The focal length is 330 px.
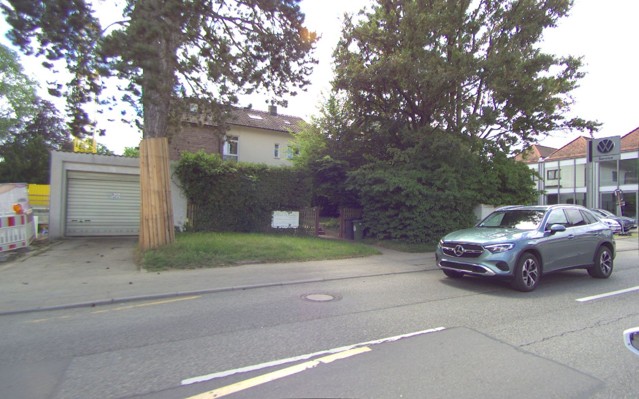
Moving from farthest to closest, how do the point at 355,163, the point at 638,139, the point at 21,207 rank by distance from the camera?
the point at 638,139
the point at 355,163
the point at 21,207

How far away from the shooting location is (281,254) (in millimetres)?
9096

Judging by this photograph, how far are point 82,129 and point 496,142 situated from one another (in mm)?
16766

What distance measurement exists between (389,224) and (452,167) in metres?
3.21

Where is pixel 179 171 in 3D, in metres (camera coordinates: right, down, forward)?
(-5.66, -1.18, 13.03)

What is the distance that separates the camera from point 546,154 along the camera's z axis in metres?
36.5

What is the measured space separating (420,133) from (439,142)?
51.5 inches

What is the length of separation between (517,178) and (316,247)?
8993 millimetres

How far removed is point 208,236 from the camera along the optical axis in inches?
418

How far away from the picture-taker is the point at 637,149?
29.3 metres

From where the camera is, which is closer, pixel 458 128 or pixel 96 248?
pixel 96 248

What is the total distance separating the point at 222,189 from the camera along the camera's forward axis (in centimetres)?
1361

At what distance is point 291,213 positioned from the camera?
15.2 metres

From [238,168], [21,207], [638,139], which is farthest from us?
[638,139]

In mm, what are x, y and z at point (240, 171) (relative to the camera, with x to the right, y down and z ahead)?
(-3452, -1244, 13873)

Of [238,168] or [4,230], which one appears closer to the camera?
[4,230]

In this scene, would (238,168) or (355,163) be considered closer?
(238,168)

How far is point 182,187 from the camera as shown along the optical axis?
1348 centimetres

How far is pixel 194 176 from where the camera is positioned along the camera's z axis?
43.8 feet

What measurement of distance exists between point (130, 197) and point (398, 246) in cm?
1066

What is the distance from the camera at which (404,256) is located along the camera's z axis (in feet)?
32.6

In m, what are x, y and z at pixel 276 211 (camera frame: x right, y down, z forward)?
(-2.07, 0.44, 14.88)

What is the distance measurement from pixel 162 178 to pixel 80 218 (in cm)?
538
